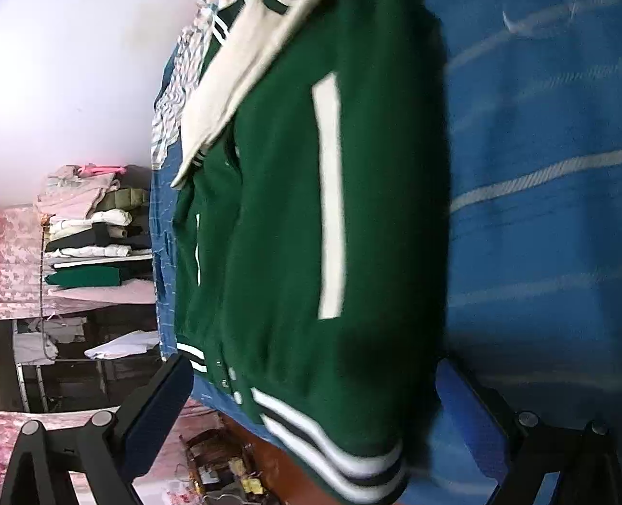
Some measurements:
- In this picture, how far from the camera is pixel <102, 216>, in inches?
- About 61.7 in
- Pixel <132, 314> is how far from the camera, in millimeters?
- About 2126 mm
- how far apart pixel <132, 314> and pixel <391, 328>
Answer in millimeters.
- About 2579 mm
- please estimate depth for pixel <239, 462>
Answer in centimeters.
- About 154.3 cm
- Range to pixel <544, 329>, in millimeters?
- About 75 mm
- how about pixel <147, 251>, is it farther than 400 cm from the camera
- No
